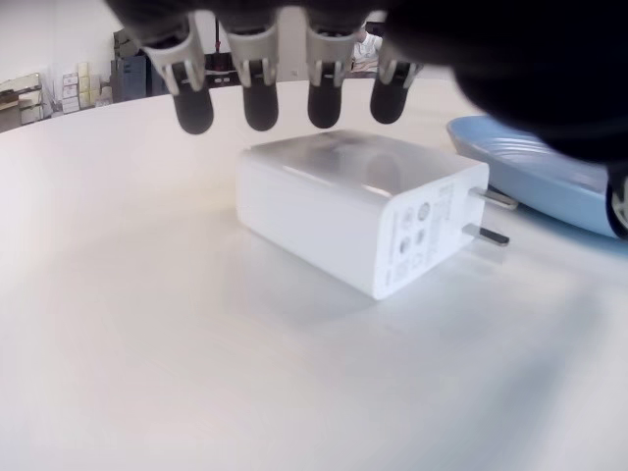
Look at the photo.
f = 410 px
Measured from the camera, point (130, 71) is 377.6 cm away.
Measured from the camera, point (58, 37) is 381.3 cm away.
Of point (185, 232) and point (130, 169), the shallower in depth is point (185, 232).
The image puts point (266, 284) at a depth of 11.1 cm.
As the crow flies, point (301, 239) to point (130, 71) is 455.0 cm.
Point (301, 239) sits 11.6 cm from the camera.
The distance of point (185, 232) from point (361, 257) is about 6.9 cm.
